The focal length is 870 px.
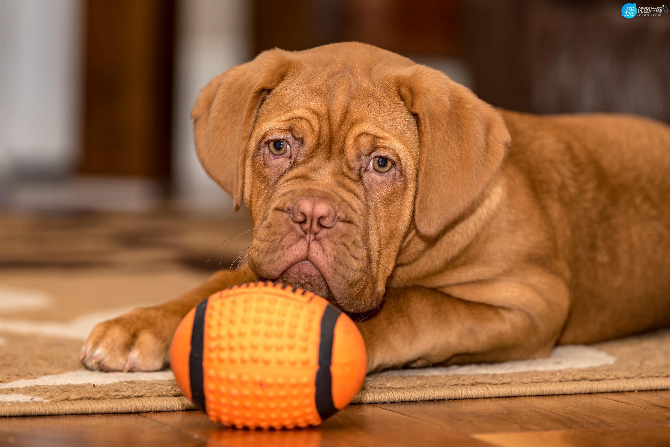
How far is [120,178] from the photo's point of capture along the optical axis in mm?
13141

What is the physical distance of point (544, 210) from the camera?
10.2ft

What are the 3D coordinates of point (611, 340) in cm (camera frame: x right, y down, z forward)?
(110, 46, 345)

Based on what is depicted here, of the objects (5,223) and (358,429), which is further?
(5,223)

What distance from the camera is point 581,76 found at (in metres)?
5.33

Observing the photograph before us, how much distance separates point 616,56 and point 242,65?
9.79 feet

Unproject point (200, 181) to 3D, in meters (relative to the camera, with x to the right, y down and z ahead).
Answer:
(-2.26, -0.70, 14.59)

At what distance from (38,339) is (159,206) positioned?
8136 millimetres

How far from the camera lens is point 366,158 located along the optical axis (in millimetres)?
2721

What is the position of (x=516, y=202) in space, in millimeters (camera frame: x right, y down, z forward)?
(634, -73, 3031)

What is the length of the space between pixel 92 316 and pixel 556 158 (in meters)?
1.94

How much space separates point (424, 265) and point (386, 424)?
95 centimetres

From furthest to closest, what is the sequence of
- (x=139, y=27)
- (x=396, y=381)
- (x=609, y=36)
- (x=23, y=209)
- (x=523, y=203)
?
1. (x=139, y=27)
2. (x=23, y=209)
3. (x=609, y=36)
4. (x=523, y=203)
5. (x=396, y=381)

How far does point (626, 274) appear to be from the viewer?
3400mm

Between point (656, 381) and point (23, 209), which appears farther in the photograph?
point (23, 209)

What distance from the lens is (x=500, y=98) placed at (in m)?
5.72

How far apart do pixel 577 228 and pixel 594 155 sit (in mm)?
414

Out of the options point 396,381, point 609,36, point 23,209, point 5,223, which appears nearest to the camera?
point 396,381

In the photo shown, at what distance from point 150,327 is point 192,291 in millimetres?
345

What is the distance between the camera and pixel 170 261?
17.9ft

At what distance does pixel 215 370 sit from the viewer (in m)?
1.92

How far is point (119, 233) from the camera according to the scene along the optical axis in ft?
23.7
